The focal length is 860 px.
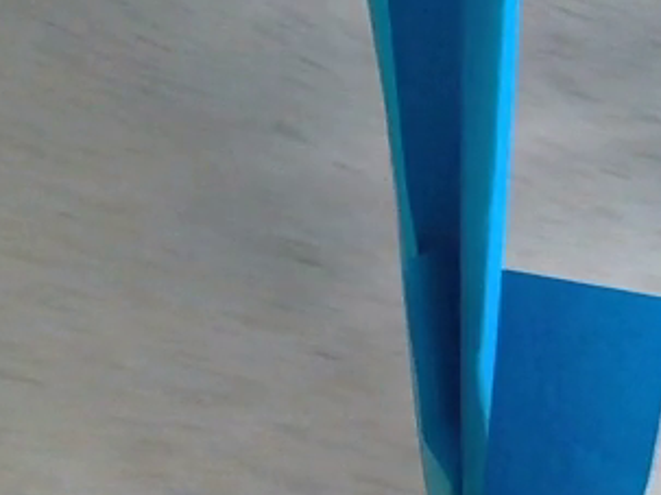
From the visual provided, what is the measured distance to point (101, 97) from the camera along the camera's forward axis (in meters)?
0.270

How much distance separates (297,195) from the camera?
0.260 meters

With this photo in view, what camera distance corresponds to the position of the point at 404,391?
0.248 meters

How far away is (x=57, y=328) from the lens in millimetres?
258

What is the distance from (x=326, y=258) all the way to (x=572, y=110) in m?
0.088

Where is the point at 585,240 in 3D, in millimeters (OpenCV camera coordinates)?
(77, -2, 251)

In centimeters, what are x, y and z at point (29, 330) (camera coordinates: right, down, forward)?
(-8.5, 2.4, 25.9)

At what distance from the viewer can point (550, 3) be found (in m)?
0.266

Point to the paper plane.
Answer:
[454,127]

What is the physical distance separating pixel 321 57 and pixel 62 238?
9.4 centimetres

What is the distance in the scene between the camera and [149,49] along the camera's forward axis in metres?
0.272

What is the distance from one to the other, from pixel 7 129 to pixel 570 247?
171 mm

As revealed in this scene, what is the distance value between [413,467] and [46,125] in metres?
0.148

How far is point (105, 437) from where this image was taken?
251 millimetres

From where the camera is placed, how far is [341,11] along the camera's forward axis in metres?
0.270
